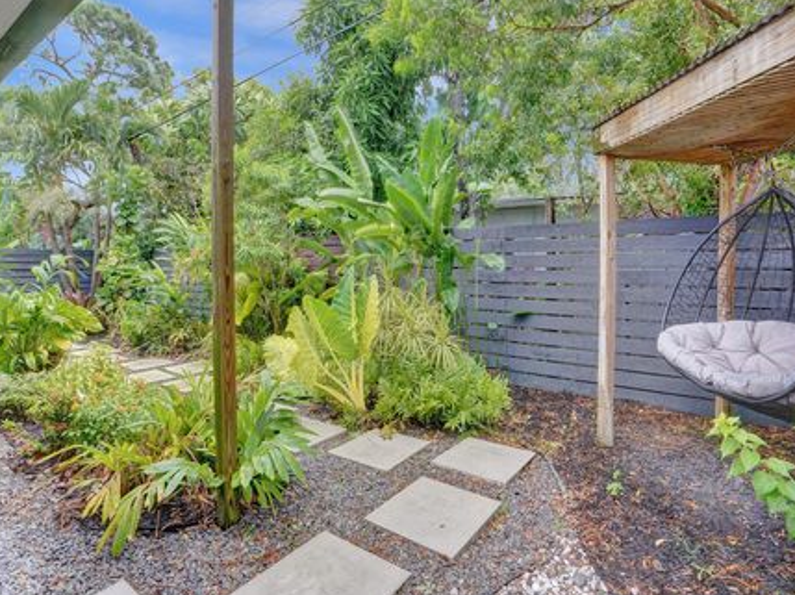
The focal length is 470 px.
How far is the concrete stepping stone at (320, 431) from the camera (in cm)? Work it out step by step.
Endpoints: (305, 429), (345, 429)
True span ≈ 28.2 cm
Span in pixels = 345 - 305 = 40 px
Distance from the camera = focal length × true span / span in pixels = 470 × 28.2 / 40 = 331.4 cm
